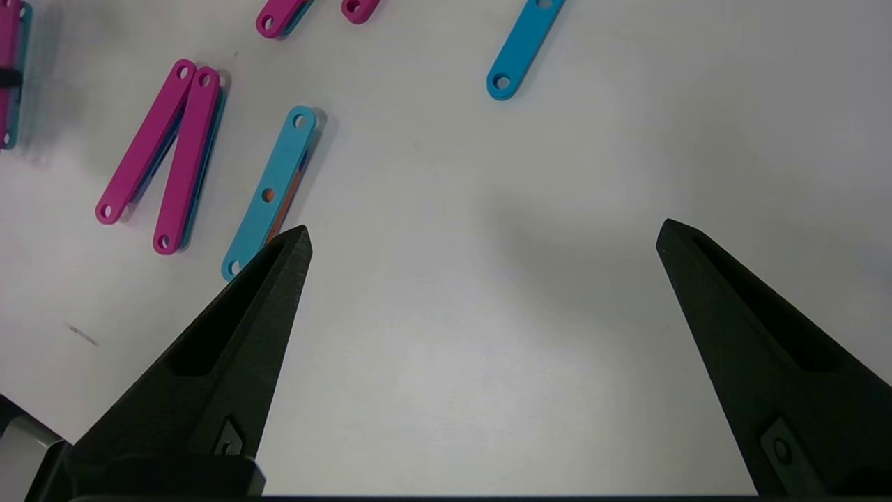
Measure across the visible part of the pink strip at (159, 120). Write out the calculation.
Actual span: about 12.9 cm
Edge pixels: (103, 223), (191, 62)
Span in the image = sqrt((191 - 103)^2 + (223 - 62)^2) = 183 px
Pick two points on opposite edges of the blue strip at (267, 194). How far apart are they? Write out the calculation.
Actual span: about 2.1 cm
Edge pixels: (256, 189), (287, 203)
Span in the image = sqrt((287 - 256)^2 + (203 - 189)^2) = 34 px
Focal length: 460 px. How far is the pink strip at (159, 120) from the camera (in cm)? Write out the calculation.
Depth = focal length * actual span / span in the image = 460 * 12.9 / 183 = 32.4 cm
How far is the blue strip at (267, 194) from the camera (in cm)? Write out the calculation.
Depth = focal length * actual span / span in the image = 460 * 2.1 / 34 = 28.4 cm
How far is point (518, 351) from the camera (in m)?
0.247
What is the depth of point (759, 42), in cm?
22.9
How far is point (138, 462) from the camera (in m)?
0.061
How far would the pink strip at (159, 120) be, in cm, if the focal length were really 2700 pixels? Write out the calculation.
Depth = focal length * actual span / span in the image = 2700 * 12.9 / 183 = 190.3 cm
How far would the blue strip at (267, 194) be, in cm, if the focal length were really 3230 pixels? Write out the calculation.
Depth = focal length * actual span / span in the image = 3230 * 2.1 / 34 = 199.5 cm
